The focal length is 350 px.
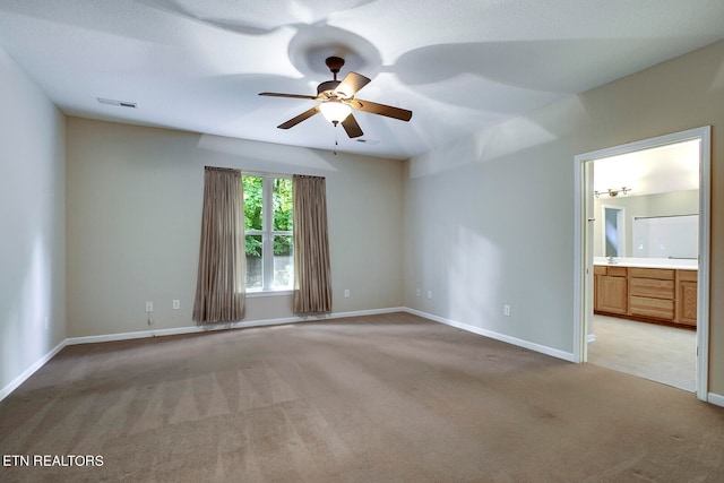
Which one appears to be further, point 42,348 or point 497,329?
point 497,329

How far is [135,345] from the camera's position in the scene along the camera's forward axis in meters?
4.11

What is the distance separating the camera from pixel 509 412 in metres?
2.47

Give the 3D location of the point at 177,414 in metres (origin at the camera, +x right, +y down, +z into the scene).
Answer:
(-1.31, 1.22, 2.45)

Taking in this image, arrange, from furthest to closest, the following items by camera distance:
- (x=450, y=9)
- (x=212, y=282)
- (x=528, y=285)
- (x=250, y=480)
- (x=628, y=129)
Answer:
1. (x=212, y=282)
2. (x=528, y=285)
3. (x=628, y=129)
4. (x=450, y=9)
5. (x=250, y=480)

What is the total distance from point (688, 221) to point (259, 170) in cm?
659

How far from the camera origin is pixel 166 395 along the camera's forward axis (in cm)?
277

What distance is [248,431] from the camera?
2.23m

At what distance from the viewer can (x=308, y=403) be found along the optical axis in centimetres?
263

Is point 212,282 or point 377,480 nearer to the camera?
point 377,480

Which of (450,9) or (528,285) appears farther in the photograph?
(528,285)

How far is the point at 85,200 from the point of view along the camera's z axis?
423 centimetres

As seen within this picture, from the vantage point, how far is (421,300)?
5852mm

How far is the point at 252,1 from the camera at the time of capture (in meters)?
2.15

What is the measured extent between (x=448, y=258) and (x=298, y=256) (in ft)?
7.56

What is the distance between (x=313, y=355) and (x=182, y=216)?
2654 mm

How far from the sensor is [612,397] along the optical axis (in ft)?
8.90

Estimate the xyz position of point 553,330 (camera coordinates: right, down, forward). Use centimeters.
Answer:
(207, 97, 375)

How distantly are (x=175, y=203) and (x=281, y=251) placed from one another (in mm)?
1598

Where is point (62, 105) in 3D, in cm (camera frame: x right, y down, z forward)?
(-328, -149, 381)

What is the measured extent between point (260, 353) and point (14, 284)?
2.20 metres

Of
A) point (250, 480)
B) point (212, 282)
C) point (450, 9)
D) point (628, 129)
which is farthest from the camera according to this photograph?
point (212, 282)

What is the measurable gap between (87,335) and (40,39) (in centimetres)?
328
